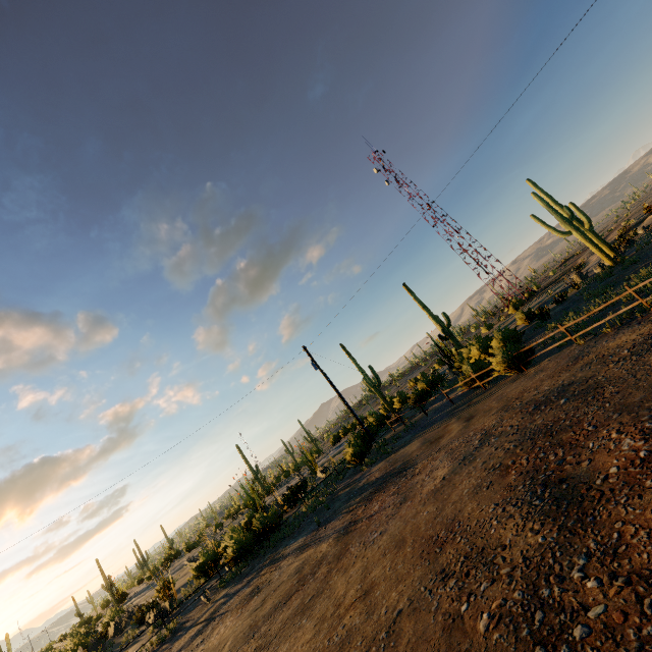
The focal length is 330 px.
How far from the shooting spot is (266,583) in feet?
37.6

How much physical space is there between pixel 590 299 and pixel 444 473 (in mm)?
15962

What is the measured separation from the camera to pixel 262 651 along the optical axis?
22.8ft

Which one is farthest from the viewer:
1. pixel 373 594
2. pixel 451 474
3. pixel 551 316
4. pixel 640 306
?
pixel 551 316

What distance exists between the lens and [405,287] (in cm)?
3030

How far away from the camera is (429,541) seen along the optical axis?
6.14 m

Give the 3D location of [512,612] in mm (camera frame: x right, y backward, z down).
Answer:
(2027, -3535, 3110)

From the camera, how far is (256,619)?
8.86m

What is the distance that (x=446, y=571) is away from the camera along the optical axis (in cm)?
501

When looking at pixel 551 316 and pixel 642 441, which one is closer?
pixel 642 441

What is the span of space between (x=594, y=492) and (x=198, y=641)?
12952 mm

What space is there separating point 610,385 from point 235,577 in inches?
686

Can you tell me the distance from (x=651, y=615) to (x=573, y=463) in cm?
281

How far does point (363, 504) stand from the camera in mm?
12094

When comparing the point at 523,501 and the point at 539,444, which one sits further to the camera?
the point at 539,444

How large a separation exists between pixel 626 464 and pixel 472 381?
1374 cm

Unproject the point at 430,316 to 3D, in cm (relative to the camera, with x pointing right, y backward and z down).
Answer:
(942, -2941, -87)

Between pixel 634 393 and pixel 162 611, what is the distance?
934 inches

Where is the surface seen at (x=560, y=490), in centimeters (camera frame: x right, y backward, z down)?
(346, -480, 242)

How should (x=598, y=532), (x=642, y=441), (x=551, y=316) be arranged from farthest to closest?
1. (x=551, y=316)
2. (x=642, y=441)
3. (x=598, y=532)

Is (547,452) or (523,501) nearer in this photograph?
(523,501)

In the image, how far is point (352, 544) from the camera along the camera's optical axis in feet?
29.5

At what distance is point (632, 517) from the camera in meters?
3.56
